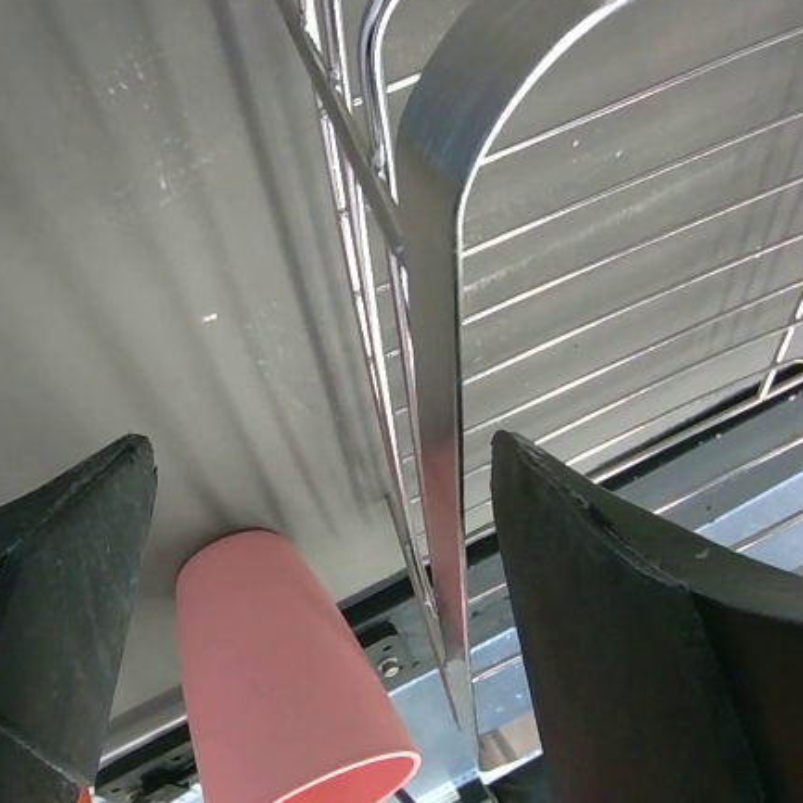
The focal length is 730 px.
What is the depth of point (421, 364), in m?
0.101
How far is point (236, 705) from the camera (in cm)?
25.2
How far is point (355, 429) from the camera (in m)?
0.291
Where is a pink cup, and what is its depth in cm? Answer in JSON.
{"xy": [295, 720], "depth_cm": 24.3}
